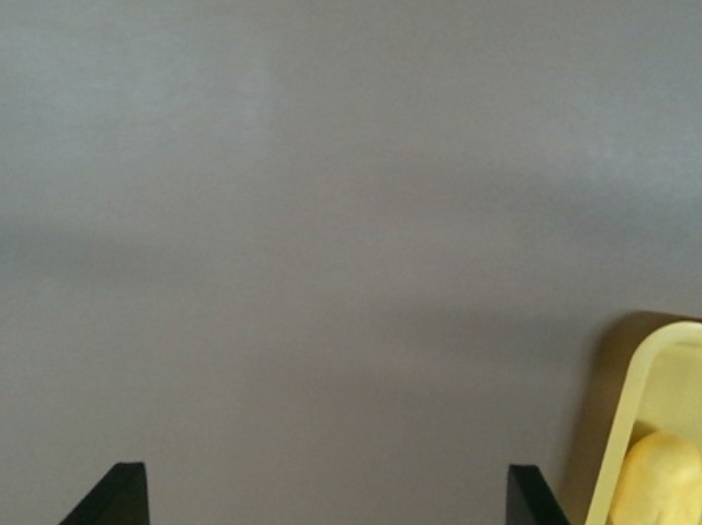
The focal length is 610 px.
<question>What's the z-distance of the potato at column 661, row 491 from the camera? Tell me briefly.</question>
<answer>From the viewpoint of this photo, the potato at column 661, row 491 is 39.7 centimeters away.</answer>
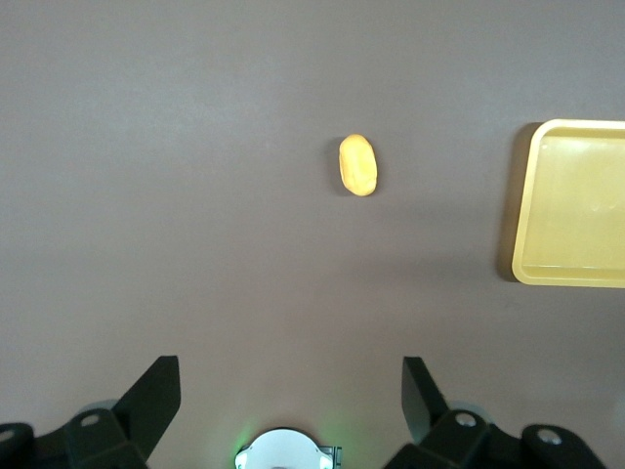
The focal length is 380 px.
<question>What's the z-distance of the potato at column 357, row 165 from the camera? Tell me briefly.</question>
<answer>From the viewpoint of this photo, the potato at column 357, row 165 is 54.4 centimeters away.</answer>
